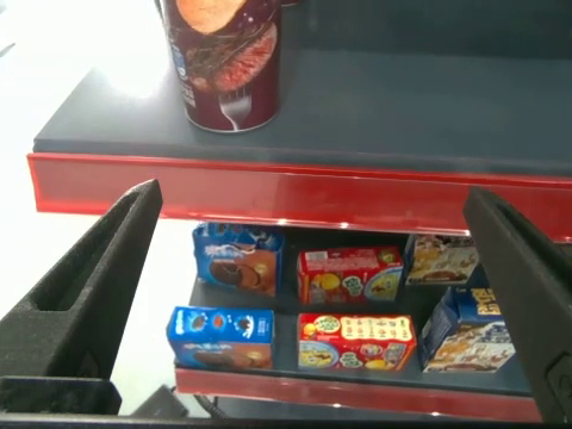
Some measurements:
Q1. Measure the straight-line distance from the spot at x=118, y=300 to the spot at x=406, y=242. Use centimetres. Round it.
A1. The distance of the spot at x=118, y=300 from the spot at x=406, y=242 is about 53 centimetres.

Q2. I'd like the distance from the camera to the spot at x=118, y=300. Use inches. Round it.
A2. The distance between the lens and the spot at x=118, y=300 is 4 inches.

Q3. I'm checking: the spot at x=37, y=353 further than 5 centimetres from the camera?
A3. Yep.

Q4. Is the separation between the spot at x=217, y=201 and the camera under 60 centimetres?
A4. Yep.

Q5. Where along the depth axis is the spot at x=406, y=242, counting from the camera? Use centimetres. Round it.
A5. Relative to the camera, the spot at x=406, y=242 sits at a depth of 58 centimetres.

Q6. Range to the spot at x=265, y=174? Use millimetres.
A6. Measured from the camera, the spot at x=265, y=174 is 239 millimetres away.

